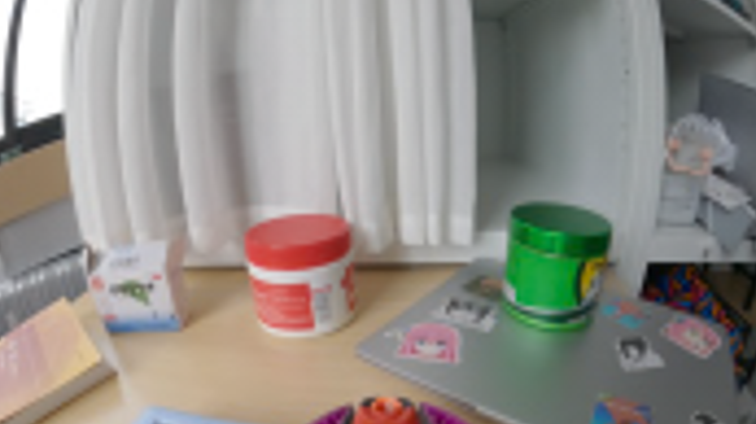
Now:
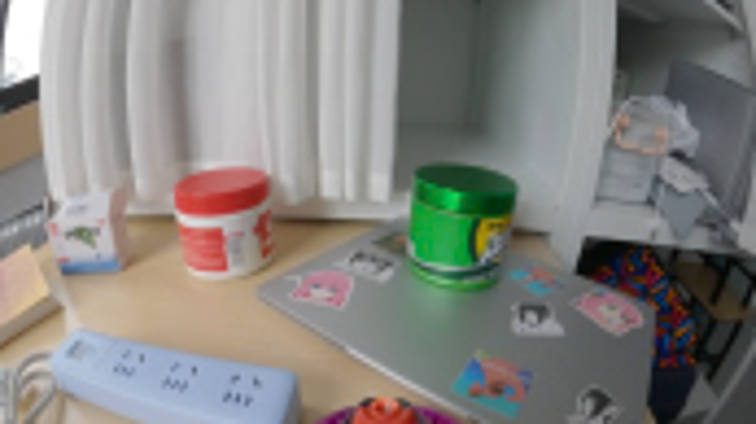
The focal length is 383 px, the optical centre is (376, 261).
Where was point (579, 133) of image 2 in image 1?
[639, 160]
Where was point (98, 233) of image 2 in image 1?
[151, 289]
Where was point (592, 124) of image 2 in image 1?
[650, 151]
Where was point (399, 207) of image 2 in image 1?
[480, 249]
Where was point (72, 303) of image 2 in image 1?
[125, 367]
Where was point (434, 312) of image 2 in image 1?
[547, 358]
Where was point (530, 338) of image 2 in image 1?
[638, 373]
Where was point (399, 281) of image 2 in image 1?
[502, 328]
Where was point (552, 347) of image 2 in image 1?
[658, 378]
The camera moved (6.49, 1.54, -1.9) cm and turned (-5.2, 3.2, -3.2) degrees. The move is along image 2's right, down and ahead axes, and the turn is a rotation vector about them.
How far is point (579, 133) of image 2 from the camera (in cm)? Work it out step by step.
Match in image 1: (639, 160)
Lens distortion: too large to triangulate
Depth by eye ≈ 40.9 cm
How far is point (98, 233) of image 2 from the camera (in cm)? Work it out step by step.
Match in image 1: (151, 289)
Lens distortion: too large to triangulate
Depth by eye ≈ 32.8 cm
